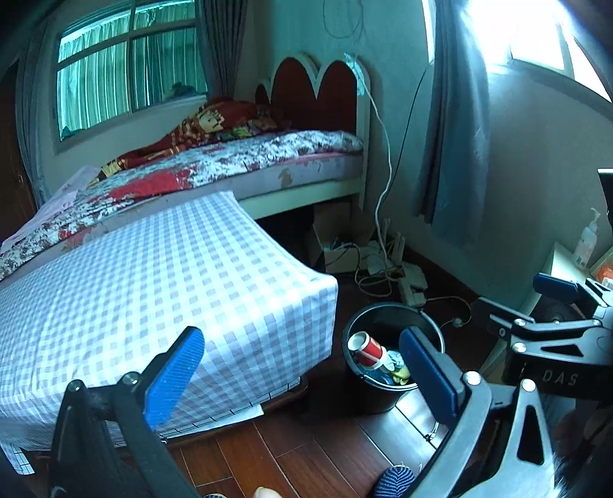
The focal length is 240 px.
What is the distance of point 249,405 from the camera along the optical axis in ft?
1.370

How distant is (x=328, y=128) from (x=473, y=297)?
109.9 cm

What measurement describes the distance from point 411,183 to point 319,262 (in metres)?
0.535

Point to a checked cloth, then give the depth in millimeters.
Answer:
[153,299], 316 millimeters

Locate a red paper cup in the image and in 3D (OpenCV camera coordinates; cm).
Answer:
(367, 349), at (14.7, 18.8, 46.7)

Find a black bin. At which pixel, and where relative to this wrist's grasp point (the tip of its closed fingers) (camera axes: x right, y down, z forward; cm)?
(387, 318), offset (22.7, 11.0, 43.2)

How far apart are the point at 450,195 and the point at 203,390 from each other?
30.82 inches

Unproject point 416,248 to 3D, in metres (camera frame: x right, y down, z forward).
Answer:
(0.543, -0.062, 0.997)

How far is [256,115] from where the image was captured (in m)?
1.345

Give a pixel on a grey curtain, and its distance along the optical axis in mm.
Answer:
(455, 126), 496 mm

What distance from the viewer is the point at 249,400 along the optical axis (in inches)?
15.70

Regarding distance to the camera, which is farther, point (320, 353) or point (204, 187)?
point (204, 187)

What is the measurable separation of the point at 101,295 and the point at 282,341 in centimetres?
35.7

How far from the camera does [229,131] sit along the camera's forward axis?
1.313 metres

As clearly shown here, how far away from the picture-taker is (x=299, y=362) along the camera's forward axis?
405mm

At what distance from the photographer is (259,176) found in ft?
2.635

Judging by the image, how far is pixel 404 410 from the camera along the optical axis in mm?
515

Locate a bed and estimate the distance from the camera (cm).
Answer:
(229, 164), 74.4 cm

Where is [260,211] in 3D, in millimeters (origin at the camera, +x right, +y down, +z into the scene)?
(-151, -197, 894)

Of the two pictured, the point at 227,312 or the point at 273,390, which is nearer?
the point at 227,312

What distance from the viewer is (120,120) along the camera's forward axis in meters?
1.298

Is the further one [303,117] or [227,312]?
[303,117]
